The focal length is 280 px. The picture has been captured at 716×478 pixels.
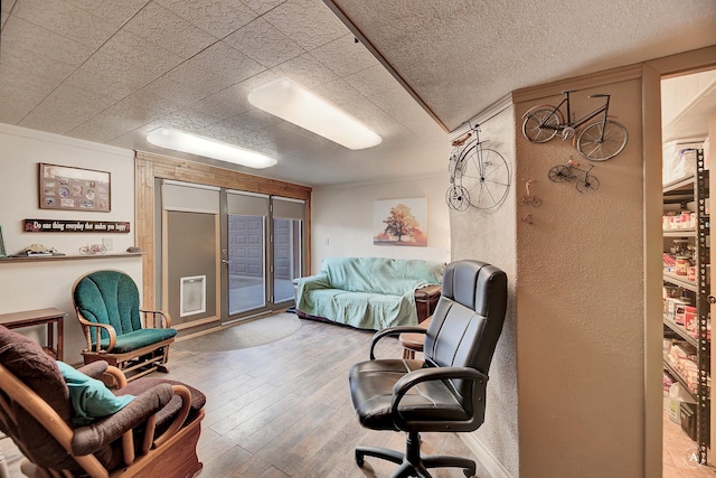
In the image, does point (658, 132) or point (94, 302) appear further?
point (94, 302)

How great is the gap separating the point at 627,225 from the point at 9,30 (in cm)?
301

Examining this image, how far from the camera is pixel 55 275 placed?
2.71 metres

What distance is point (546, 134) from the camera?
1.40 m

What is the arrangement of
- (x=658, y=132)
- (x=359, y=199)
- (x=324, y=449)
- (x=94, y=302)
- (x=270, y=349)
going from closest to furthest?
(x=658, y=132) → (x=324, y=449) → (x=94, y=302) → (x=270, y=349) → (x=359, y=199)

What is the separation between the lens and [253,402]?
7.51 feet

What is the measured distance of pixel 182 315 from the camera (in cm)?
378

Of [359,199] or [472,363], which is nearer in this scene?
[472,363]

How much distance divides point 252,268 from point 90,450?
162 inches

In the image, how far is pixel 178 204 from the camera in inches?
145

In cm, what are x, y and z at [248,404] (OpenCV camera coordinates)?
(-88, 134, 226)

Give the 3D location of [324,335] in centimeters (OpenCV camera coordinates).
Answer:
(-47, 136, 393)

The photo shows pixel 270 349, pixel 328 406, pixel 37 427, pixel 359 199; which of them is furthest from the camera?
pixel 359 199

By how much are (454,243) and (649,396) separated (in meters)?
1.25

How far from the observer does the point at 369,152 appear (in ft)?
10.9

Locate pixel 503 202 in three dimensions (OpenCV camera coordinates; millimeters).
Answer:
(807, -204, 1540)

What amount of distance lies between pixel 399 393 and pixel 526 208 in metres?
1.09

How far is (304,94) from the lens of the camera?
1960 mm

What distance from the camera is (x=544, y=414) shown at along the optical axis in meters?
1.37

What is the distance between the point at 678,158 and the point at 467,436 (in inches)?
95.9

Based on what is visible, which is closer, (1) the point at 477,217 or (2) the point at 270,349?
(1) the point at 477,217

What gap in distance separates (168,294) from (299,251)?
8.21 ft

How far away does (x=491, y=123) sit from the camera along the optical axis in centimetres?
168
